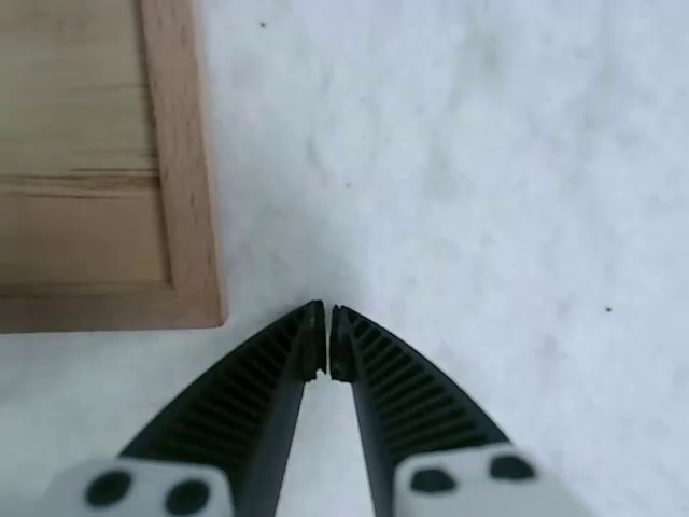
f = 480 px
Operator: Range to the spot at pixel <267, 279>? Reply in plain English.
Robot: Relative to the camera, the spot at pixel <267, 279> sits at a depth of 0.121 m.
Operator: How far is the spot at pixel <487, 157> located from the spot at pixel <275, 35>? Reply in plain English.
Robot: The 3D distance between the spot at pixel <487, 157> and the spot at pixel <275, 35> comes to 0.056 m.
Operator: I'm checking: the spot at pixel <275, 35> further than 0.2 m from the camera? Reply YES or NO.
Robot: NO
Operator: What's the camera's distance to the spot at pixel <110, 313>? Reply in plain English.
Robot: The spot at pixel <110, 313> is at a depth of 0.115 m.
Operator: What's the depth of the spot at pixel <487, 157> in this frame? Reply in plain English.
Robot: From the viewpoint of this photo, the spot at pixel <487, 157> is 0.115 m away.
Operator: How far away does the spot at pixel <233, 246> sit from the point where this was shot? Reply in plain English.
Robot: From the lens, the spot at pixel <233, 246> is about 0.119 m away.
Operator: For this image, is the spot at pixel <490, 376> less than 0.06 m away from the camera? Reply YES or NO.
Robot: NO
Operator: How far off is the spot at pixel <30, 196> from whoever took this picture? Reply in plain English.
Robot: From the viewpoint of this photo, the spot at pixel <30, 196> is 0.114 m away.
